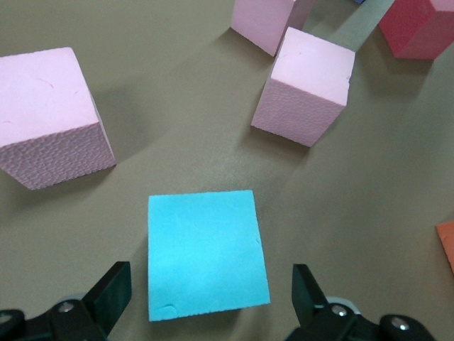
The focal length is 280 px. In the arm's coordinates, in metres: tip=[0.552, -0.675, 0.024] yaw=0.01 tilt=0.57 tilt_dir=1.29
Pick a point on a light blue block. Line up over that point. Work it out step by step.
Light blue block: at (207, 263)
Where the gripper would land: (211, 277)
Error right in the picture ≈ -0.006 m
Error up in the picture ≈ 0.003 m
Picture right, in the arm's axes = (cos(yaw), sin(yaw)) = (cos(0.01), sin(0.01)) = (1.000, 0.010)
Picture up, in the arm's axes = (-sin(yaw), cos(yaw)) = (-0.010, 1.000)
Move = error right × picture right + error up × picture up = -0.006 × (1.000, 0.010) + 0.003 × (-0.010, 1.000) = (-0.006, 0.003) m
Target = tip + move = (0.552, -0.675) + (-0.006, 0.003) = (0.546, -0.672) m
Length of the move = √((-0.006)² + 0.003²) = 0.007 m
Lined up before the move (within 0.02 m)? 0.007 < 0.02, so yes
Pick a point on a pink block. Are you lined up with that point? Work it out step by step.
Pink block: at (54, 142)
Where the gripper would land: (211, 277)
Error right in the picture ≈ -0.096 m
Error up in the picture ≈ 0.071 m
Picture right, in the arm's axes = (cos(yaw), sin(yaw)) = (cos(0.01), sin(0.01)) = (1.000, 0.010)
Picture up, in the arm's axes = (-sin(yaw), cos(yaw)) = (-0.010, 1.000)
Move = error right × picture right + error up × picture up = -0.096 × (1.000, 0.010) + 0.071 × (-0.010, 1.000) = (-0.097, 0.070) m
Target = tip + move = (0.552, -0.675) + (-0.097, 0.070) = (0.455, -0.605) m
Length of the move = √((-0.097)² + 0.070²) = 0.120 m
Lined up (within 0.02 m)? 0.120 ≥ 0.02, so no
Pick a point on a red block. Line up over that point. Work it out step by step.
Red block: at (416, 28)
Where the gripper would land: (211, 277)
Error right in the picture ≈ 0.220 m
Error up in the picture ≈ 0.253 m
Picture right, in the arm's axes = (cos(yaw), sin(yaw)) = (cos(0.01), sin(0.01)) = (1.000, 0.010)
Picture up, in the arm's axes = (-sin(yaw), cos(yaw)) = (-0.010, 1.000)
Move = error right × picture right + error up × picture up = 0.220 × (1.000, 0.010) + 0.253 × (-0.010, 1.000) = (0.217, 0.255) m
Target = tip + move = (0.552, -0.675) + (0.217, 0.255) = (0.769, -0.420) m
Length of the move = √(0.217² + 0.255²) = 0.335 m
Lined up before the move (within 0.02 m)? 0.335 ≥ 0.02, so no
